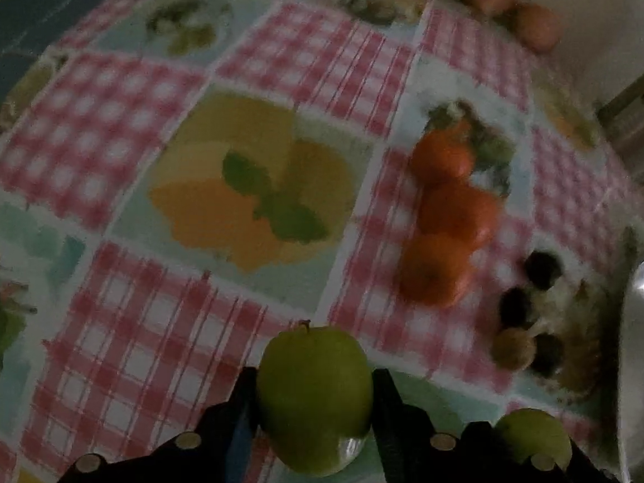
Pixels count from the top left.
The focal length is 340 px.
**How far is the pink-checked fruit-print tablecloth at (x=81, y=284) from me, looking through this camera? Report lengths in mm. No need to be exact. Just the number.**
145

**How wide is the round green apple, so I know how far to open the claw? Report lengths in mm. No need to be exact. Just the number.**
37

